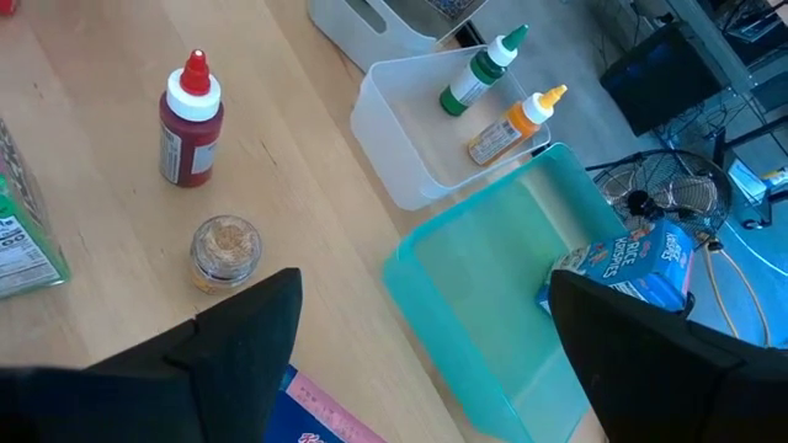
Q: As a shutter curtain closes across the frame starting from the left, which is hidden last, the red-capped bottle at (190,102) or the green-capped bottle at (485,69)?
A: The green-capped bottle.
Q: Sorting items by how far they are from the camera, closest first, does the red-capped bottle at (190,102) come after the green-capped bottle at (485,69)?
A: No.
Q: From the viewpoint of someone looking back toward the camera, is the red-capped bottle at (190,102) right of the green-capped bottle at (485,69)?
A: Yes.
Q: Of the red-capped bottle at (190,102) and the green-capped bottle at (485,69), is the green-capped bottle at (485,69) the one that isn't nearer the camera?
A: Yes.
